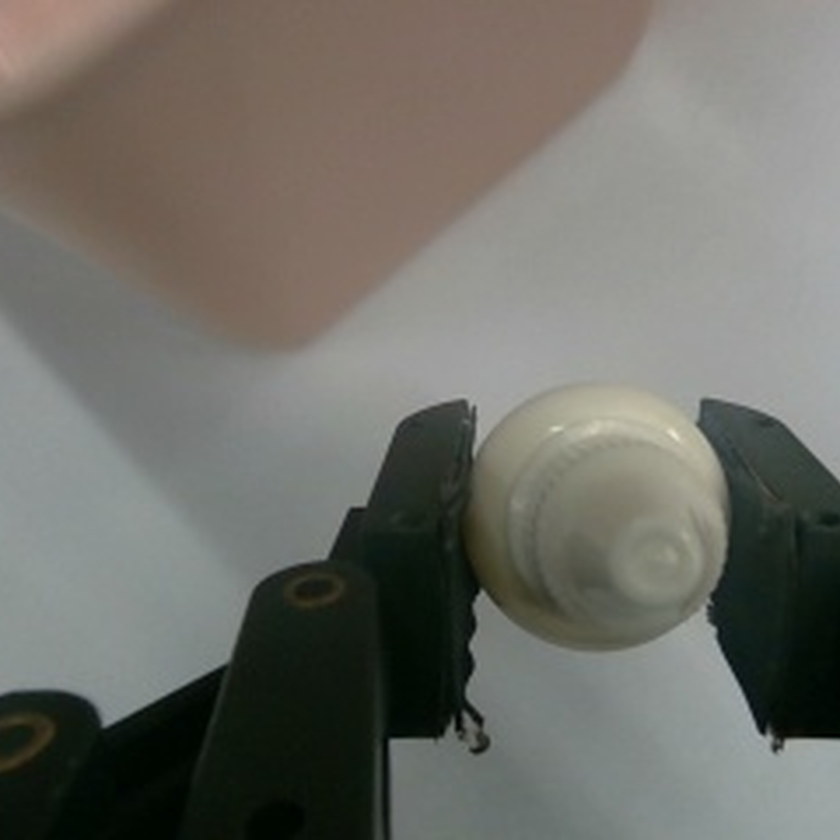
Width of the small white tube-like container please.
=> Approx. 1.1 inches.
Depth reading at the small white tube-like container?
=> Approx. 3.1 inches.
